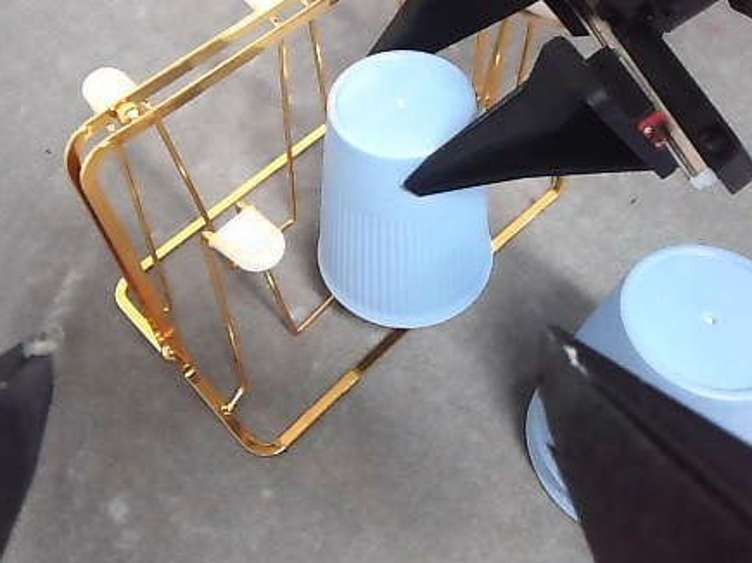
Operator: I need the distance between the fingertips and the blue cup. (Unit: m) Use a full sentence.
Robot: The distance separating the blue cup from the fingertips is 0.180 m.
